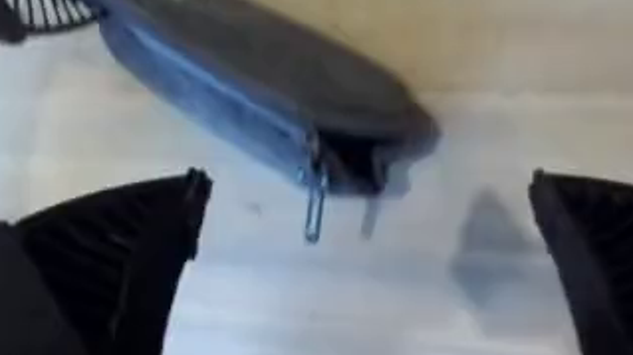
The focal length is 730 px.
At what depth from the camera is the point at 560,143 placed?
1.302ft

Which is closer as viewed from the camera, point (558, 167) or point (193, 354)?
point (558, 167)

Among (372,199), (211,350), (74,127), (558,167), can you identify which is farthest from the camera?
(74,127)

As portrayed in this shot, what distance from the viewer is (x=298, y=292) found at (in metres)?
0.457

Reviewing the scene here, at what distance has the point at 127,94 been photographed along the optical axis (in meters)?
0.519

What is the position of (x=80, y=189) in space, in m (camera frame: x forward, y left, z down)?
(0.530, 0.167, 0.008)

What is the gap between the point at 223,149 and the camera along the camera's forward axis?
48.5 centimetres

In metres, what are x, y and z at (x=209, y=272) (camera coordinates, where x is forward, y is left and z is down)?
(0.484, 0.069, 0.061)

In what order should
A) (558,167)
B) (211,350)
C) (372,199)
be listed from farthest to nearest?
(211,350)
(372,199)
(558,167)

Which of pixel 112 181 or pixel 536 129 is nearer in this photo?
pixel 536 129

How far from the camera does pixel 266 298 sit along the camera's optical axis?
18.35 inches

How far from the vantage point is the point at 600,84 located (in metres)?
0.390

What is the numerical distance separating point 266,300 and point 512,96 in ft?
0.648

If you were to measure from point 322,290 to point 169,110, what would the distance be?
0.164 meters

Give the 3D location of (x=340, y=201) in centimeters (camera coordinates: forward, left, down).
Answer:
(45.0, -1.5, 1.4)

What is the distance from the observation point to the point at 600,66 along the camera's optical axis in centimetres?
39.0

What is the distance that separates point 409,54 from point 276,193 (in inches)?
4.79

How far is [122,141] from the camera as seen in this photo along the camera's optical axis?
519mm

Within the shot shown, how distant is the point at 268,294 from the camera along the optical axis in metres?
0.466

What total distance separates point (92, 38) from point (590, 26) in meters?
0.347

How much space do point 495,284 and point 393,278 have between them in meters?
0.060

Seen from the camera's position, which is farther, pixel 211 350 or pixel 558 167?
pixel 211 350

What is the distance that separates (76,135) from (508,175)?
0.310 meters
